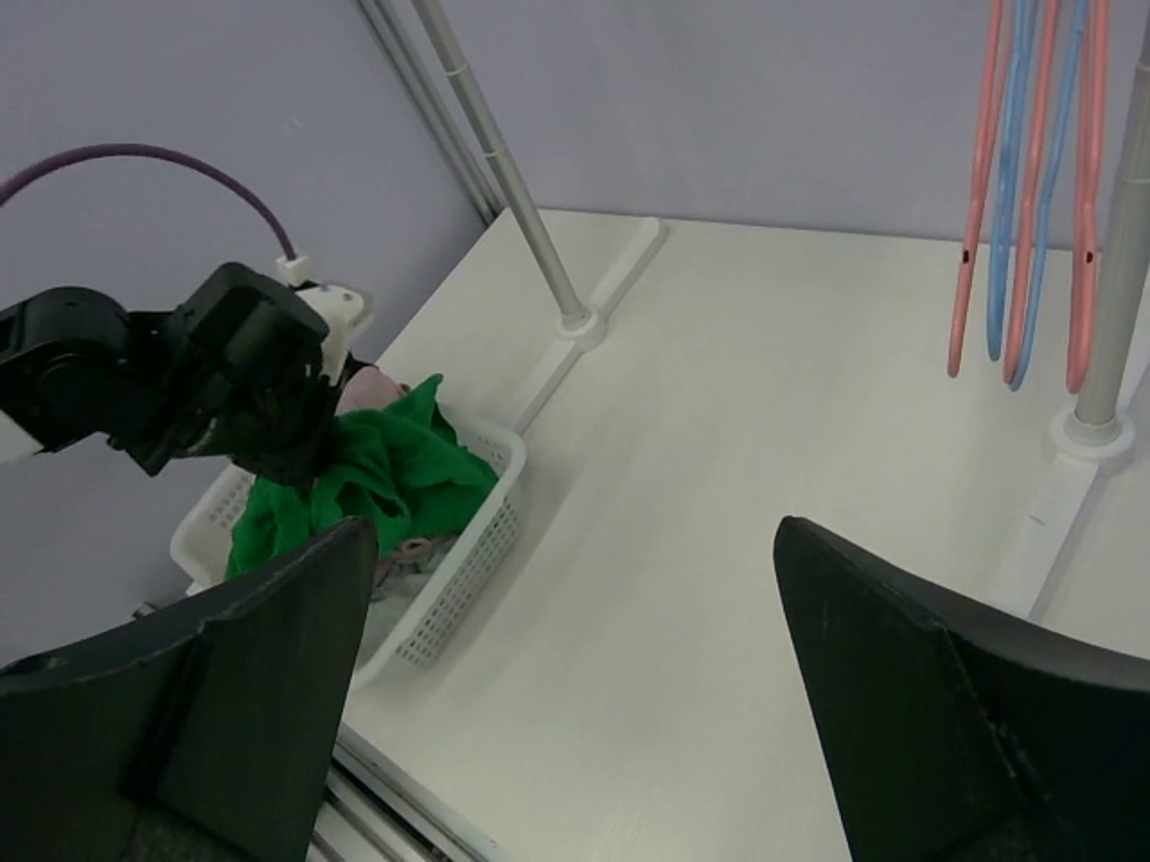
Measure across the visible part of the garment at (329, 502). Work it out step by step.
True size ≈ 20.2 cm
Edge pixels: (235, 542), (462, 447)
Size in pixels = sqrt((462 - 235)^2 + (542 - 447)^2) = 246 px
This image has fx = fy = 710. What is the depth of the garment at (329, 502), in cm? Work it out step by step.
Distance = focal length * true size / size in pixels = 710 * 20.2 / 246 = 58.3 cm
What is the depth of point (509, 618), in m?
0.652
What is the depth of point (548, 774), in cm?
55.4
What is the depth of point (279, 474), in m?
0.525
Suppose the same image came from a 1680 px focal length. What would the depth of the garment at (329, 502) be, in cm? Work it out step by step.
Distance = focal length * true size / size in pixels = 1680 * 20.2 / 246 = 138.0 cm
